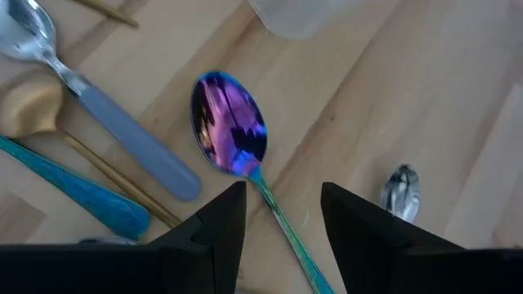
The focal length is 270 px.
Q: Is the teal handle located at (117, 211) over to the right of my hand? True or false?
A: False
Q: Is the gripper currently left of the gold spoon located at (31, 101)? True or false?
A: False
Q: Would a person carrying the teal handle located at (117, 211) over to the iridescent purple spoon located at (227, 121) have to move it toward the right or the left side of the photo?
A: Right
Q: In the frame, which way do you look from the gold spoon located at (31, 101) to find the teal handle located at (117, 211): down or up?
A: Down
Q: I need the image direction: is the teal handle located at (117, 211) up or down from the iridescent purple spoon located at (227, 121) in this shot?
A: Down
